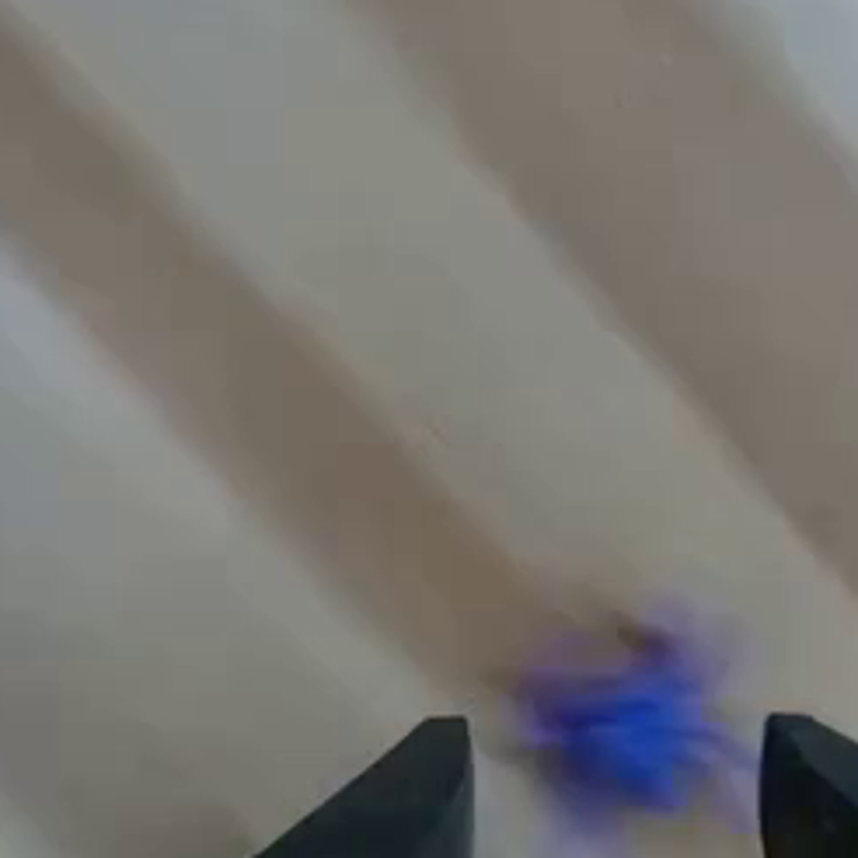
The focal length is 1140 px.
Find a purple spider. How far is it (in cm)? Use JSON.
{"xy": [633, 748], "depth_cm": 13.5}
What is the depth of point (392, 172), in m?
0.12
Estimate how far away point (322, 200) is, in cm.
12.2
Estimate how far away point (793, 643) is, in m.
0.14
